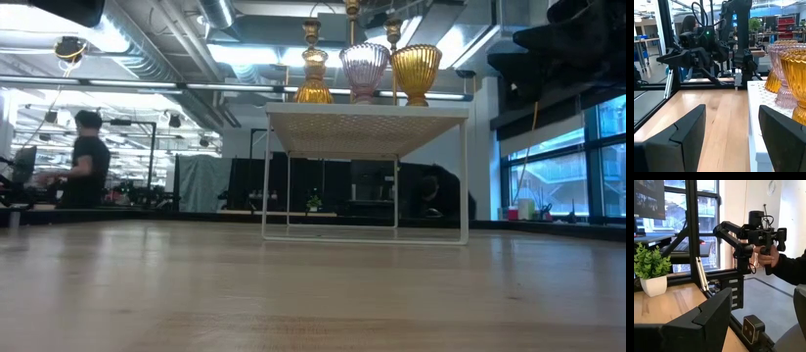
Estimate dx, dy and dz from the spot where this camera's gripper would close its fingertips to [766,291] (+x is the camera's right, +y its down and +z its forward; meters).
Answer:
(0.778, 0.432, 2.478)

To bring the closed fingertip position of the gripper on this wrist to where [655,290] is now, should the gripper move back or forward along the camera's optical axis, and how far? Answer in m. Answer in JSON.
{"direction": "forward", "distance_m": 0.472}

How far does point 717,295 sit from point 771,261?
505mm

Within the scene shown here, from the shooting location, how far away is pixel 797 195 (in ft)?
9.200

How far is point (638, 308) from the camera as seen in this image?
0.507 meters

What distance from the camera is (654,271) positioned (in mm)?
564

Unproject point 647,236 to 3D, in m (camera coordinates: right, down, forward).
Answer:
(-0.476, -0.199, 1.150)

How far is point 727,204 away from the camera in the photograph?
10.284 ft

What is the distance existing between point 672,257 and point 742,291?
0.457 m

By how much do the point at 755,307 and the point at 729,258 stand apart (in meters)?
1.673

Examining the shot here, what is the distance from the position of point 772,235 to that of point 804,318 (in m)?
0.500

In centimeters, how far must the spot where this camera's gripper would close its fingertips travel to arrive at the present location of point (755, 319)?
23.5

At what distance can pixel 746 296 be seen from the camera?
242.2 cm

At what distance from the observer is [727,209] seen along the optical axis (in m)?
3.165

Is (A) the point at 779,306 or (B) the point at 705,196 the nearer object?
(A) the point at 779,306

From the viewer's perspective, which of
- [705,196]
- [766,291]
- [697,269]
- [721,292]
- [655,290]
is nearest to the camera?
[721,292]

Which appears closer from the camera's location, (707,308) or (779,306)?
(707,308)

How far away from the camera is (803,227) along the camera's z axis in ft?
9.513

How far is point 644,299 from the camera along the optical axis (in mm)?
561

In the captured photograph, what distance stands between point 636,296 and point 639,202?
0.693 meters

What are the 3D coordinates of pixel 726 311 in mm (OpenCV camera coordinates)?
(4, 26, 89)

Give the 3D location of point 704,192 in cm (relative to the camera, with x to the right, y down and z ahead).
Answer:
(-31.8, -155.1, 336.5)

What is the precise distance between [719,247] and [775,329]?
2395mm

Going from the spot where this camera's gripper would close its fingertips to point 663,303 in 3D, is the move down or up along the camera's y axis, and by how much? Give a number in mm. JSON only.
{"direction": "down", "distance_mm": 99}

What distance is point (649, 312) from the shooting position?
0.482 metres

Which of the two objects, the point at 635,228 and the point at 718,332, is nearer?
the point at 718,332

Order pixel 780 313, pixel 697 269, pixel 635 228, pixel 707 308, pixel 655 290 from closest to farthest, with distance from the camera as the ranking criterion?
1. pixel 707 308
2. pixel 655 290
3. pixel 697 269
4. pixel 780 313
5. pixel 635 228
